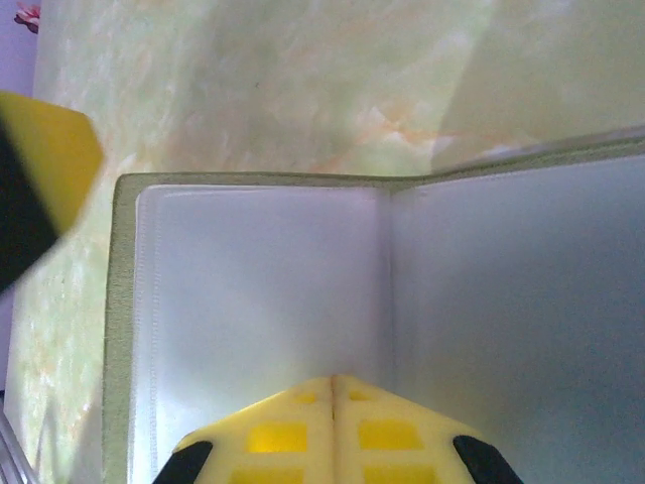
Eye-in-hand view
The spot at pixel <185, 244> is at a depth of 0.10 m.
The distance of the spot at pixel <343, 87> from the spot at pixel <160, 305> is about 0.09 m.
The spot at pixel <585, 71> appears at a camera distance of 0.08 m.
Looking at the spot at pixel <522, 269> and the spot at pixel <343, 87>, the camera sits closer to the spot at pixel <522, 269>.
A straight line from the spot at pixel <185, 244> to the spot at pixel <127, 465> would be 0.06 m long.
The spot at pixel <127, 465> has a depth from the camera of 0.10 m.
